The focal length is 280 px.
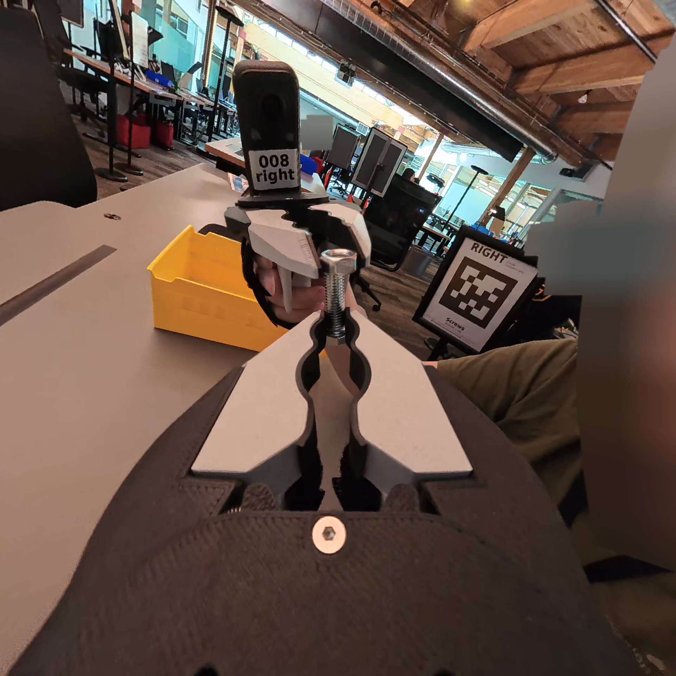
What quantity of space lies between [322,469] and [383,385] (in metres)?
0.315

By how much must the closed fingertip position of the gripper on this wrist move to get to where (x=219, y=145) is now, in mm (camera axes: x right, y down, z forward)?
(-703, -1131, 1533)

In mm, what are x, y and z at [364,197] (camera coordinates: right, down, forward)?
(169, -890, 1799)

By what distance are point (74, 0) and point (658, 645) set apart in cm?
599.1

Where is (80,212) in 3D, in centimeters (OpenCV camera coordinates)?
(-55.1, -26.9, 60.7)

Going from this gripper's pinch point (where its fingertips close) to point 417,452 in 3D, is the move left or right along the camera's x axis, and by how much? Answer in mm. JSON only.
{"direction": "right", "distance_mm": 20}

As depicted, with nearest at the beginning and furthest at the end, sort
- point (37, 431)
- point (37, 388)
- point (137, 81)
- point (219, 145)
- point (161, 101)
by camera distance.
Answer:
point (37, 431)
point (37, 388)
point (219, 145)
point (137, 81)
point (161, 101)

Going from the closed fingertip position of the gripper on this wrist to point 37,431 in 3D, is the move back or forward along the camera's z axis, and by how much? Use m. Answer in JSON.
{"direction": "forward", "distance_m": 0.116}

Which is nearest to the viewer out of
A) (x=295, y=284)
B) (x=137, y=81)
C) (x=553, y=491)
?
(x=295, y=284)

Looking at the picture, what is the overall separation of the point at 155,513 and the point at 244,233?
0.155 metres

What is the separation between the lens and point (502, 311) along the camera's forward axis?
766 mm

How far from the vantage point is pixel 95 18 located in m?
3.440

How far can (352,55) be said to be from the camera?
480.3 cm

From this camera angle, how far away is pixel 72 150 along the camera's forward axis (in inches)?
33.20

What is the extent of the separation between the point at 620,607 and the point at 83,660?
0.421 metres

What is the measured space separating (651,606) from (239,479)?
403 millimetres

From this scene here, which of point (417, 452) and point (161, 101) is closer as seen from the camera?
point (417, 452)

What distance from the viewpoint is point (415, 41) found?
14.411ft

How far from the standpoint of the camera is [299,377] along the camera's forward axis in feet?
0.301

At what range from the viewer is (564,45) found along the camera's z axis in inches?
153.98

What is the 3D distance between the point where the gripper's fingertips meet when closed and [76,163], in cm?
118.4

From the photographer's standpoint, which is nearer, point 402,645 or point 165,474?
point 402,645

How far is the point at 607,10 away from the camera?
2.491 meters

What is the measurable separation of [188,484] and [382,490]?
1.85 inches

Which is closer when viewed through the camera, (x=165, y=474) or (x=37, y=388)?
(x=165, y=474)

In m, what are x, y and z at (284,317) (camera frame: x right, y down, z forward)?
(-0.047, -0.018, 0.249)

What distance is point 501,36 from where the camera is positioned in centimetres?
372.0
